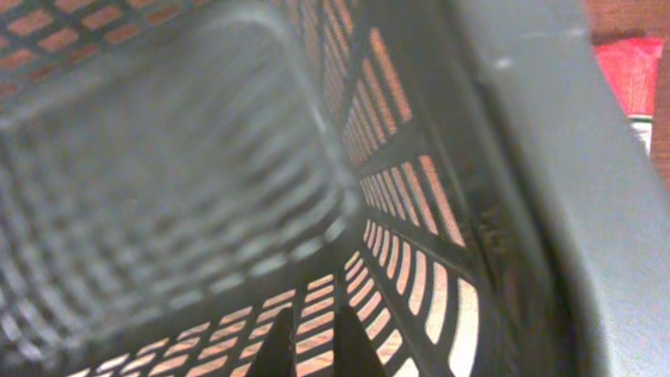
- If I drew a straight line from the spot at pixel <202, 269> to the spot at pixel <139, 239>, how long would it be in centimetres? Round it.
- 6 cm.
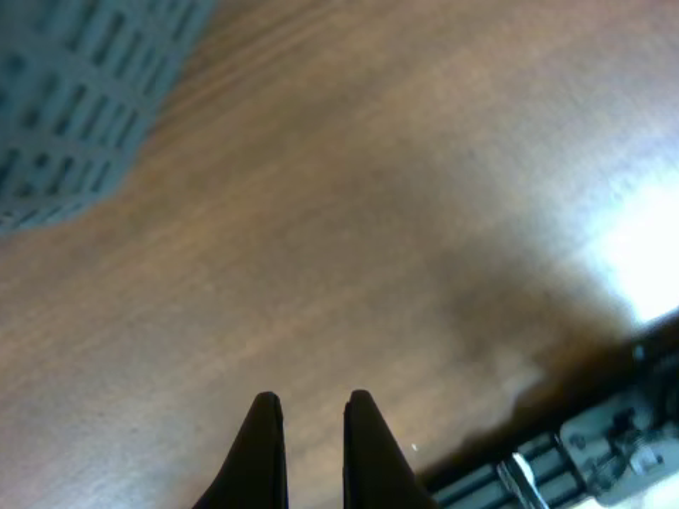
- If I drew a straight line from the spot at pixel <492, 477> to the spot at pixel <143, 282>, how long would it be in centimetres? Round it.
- 29 cm.
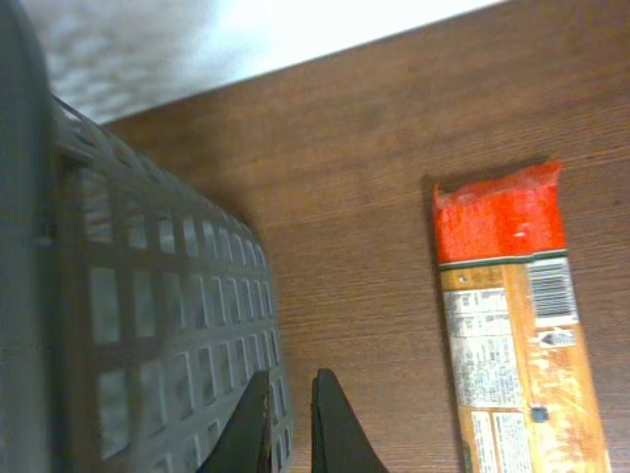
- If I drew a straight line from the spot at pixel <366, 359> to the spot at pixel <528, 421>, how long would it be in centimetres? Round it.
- 12 cm.
